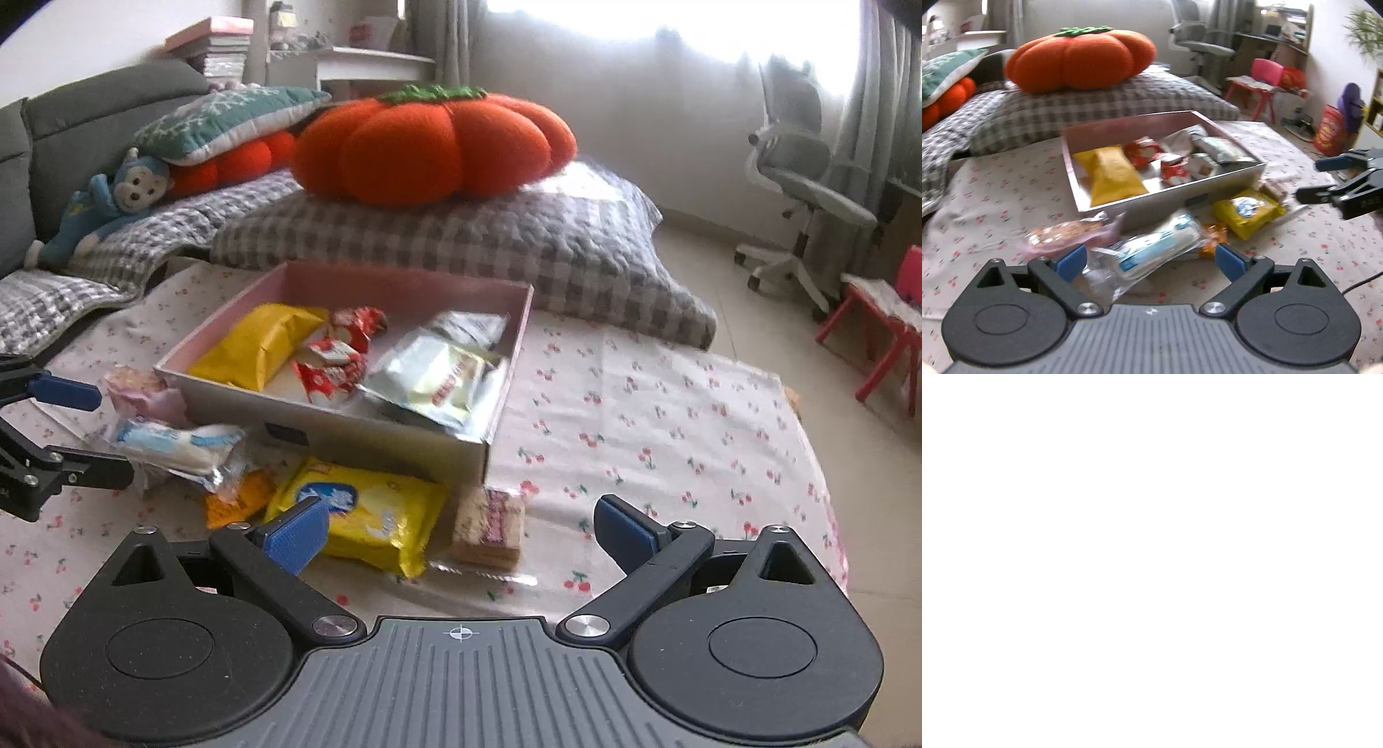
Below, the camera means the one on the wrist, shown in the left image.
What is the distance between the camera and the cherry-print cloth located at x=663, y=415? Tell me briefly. About 30.9 centimeters from the camera.
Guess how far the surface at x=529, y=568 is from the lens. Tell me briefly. Around 21.1 centimeters.
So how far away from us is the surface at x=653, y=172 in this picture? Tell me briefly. I'd say 177.8 centimeters.
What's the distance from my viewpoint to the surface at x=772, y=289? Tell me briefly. Estimated at 139.1 centimeters.
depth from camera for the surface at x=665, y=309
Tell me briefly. Around 39.2 centimeters.
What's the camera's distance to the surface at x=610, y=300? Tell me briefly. Estimated at 40.3 centimeters.
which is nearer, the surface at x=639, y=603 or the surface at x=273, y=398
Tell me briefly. The surface at x=639, y=603 is closest.
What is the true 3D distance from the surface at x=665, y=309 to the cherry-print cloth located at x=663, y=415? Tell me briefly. Looks like 14.0 centimeters.
